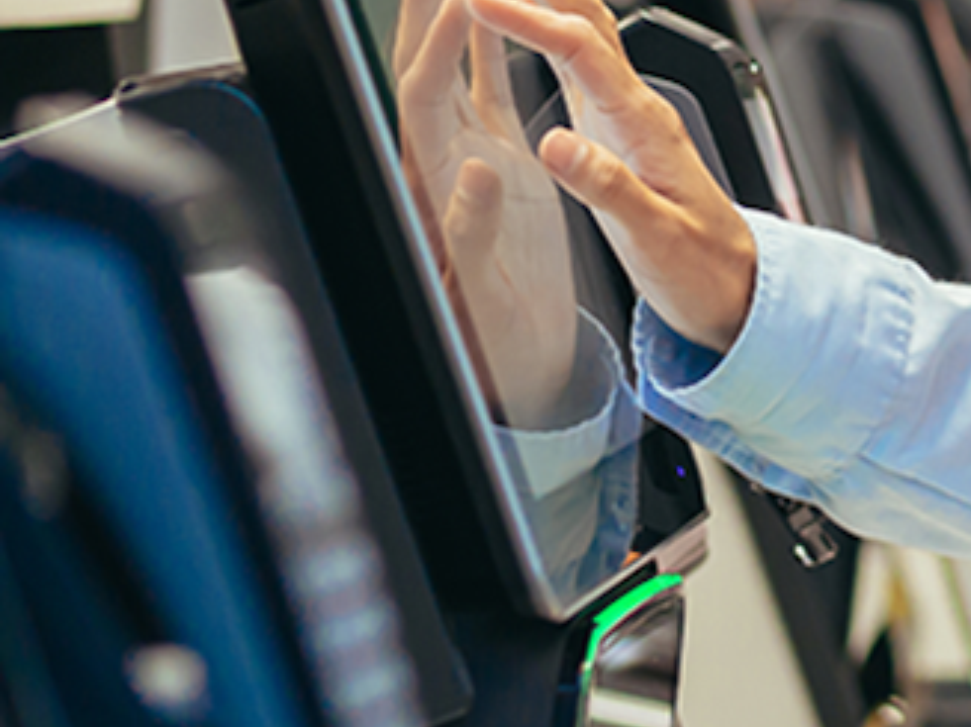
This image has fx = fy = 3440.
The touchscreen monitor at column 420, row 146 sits 1.22 metres from the camera.
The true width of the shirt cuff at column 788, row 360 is 0.10 metres.
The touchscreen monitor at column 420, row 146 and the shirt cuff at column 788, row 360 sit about 0.20 metres from each other.
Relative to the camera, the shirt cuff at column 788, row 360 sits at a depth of 1.34 metres.
